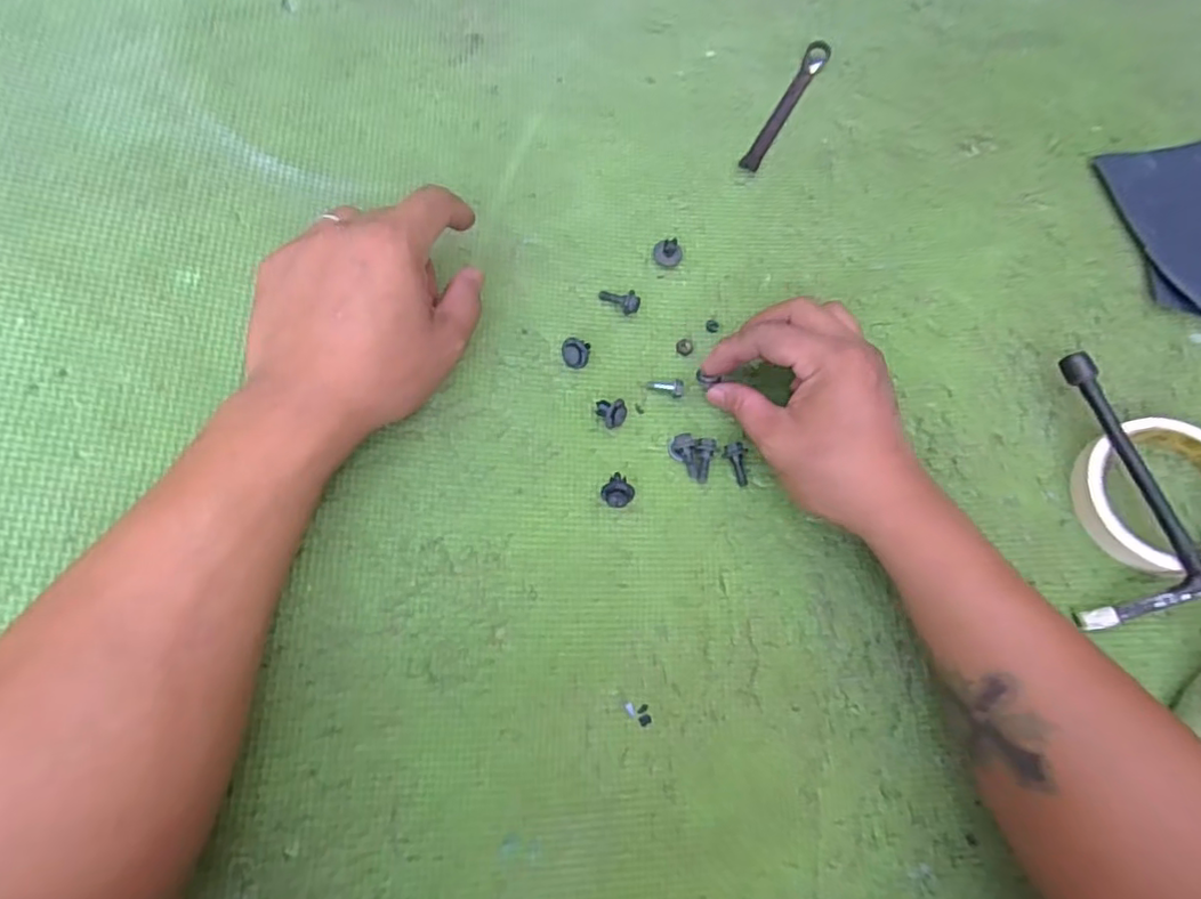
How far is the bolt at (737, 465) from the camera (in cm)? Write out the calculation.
Opposite edges: (736, 441), (739, 486)
Actual span parallel to the image plane ≈ 2.8 cm
Span in pixels = sqrt((739 - 736)^2 + (486 - 441)^2) = 45 px
Focal length ≈ 670 px
Distance = focal length * actual span / span in pixels = 670 * 2.8 / 45 = 41.7 cm
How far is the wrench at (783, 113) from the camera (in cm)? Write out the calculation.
Opposite edges: (824, 41), (746, 172)
Actual span parallel to the image plane ≈ 11.5 cm
Span in pixels = sqrt((824 - 746)^2 + (172 - 41)^2) = 152 px
Distance = focal length * actual span / span in pixels = 670 * 11.5 / 152 = 50.7 cm
